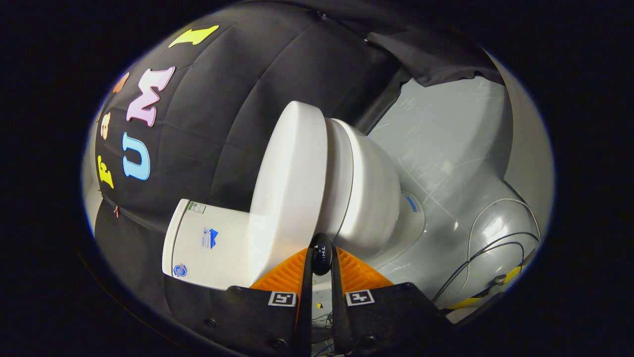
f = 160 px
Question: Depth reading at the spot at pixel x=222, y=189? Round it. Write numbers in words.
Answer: thirty-two inches

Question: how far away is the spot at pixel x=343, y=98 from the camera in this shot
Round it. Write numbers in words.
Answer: thirty inches

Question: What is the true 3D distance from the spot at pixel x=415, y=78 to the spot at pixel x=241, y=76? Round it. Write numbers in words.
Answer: thirty-five inches

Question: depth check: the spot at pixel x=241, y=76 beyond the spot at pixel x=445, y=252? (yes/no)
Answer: yes

